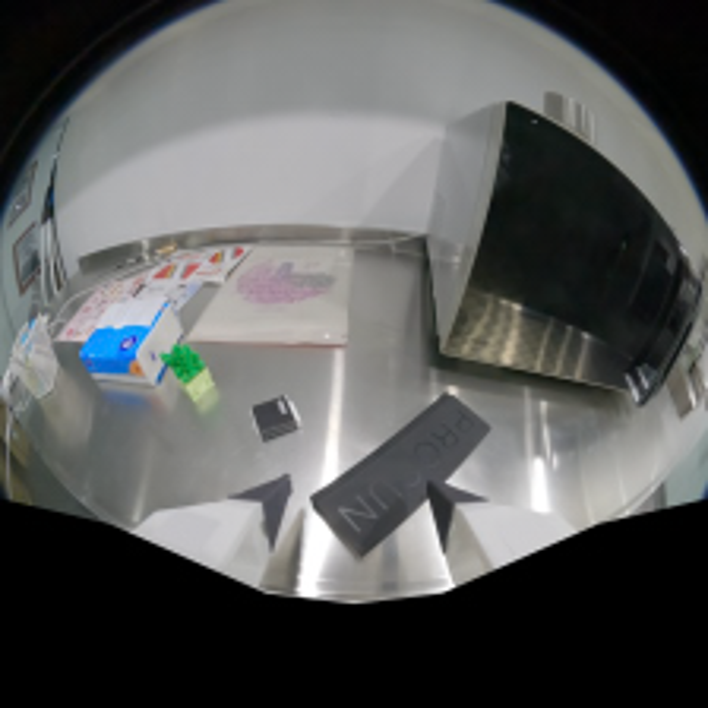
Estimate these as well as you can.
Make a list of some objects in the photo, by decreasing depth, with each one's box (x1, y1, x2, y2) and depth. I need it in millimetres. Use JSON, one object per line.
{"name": "small black square", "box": [253, 395, 300, 442], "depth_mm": 244}
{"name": "blue and white box", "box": [79, 297, 183, 386], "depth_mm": 244}
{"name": "green toy plant", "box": [161, 345, 215, 401], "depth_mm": 239}

